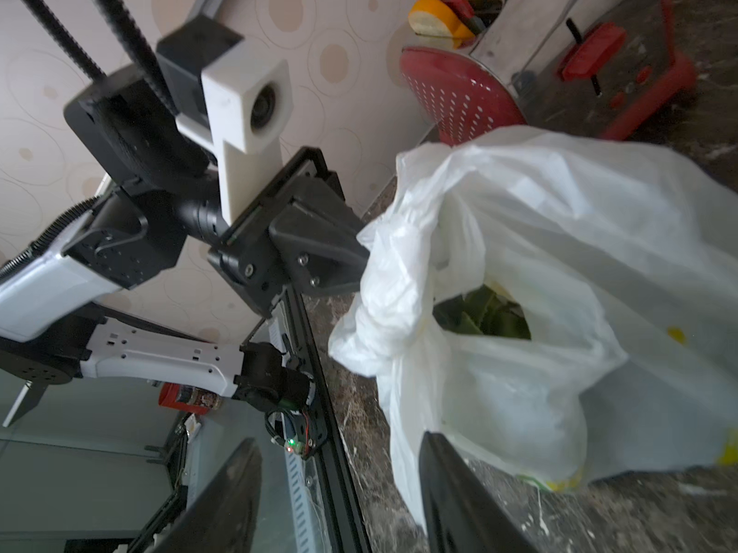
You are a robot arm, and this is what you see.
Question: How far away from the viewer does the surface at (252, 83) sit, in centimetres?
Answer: 11.6 centimetres

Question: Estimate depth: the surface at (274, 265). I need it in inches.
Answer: 7.2 inches

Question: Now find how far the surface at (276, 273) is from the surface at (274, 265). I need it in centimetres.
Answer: 0.7 centimetres

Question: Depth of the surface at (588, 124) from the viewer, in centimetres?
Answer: 34.1 centimetres

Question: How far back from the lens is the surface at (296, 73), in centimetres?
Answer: 56.7 centimetres

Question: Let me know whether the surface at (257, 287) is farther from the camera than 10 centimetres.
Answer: yes

